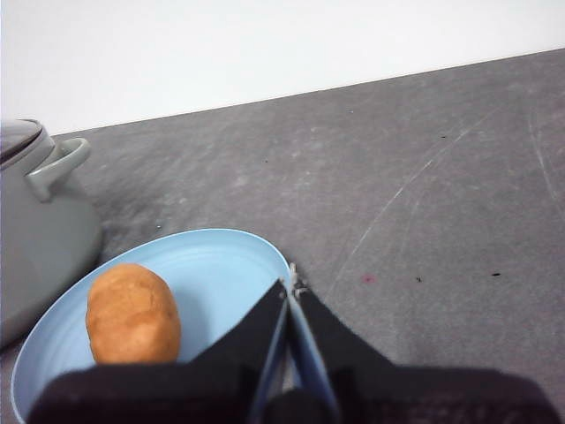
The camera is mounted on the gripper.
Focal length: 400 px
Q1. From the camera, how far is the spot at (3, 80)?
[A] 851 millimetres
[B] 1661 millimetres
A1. A

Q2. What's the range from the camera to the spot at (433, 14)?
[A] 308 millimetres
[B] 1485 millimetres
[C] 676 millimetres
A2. C

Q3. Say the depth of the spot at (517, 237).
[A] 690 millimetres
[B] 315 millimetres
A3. B

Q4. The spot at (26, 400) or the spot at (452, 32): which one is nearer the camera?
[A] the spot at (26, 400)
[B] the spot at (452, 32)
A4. A

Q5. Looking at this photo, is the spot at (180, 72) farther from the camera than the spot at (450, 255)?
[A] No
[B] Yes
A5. B

